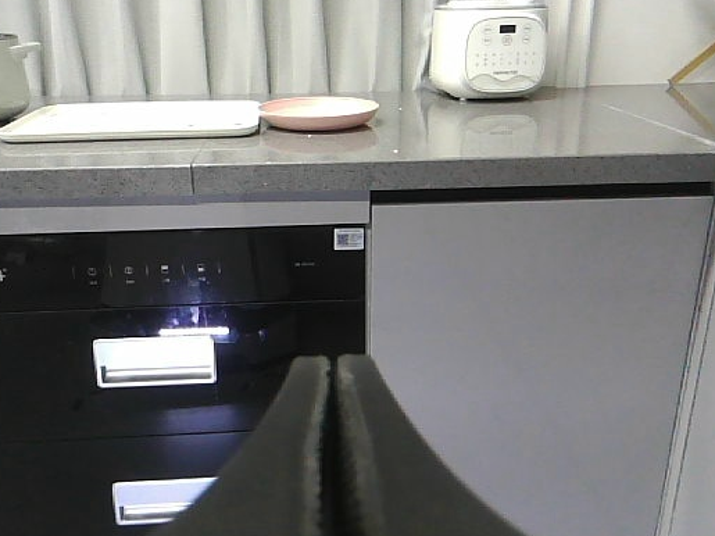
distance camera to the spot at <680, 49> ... 148.7 centimetres
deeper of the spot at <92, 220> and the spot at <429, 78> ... the spot at <429, 78>
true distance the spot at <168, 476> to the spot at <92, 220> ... 41.5 centimetres
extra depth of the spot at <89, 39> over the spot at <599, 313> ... 41.3 centimetres
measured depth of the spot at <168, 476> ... 104.8 centimetres
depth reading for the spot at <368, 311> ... 96.8 centimetres
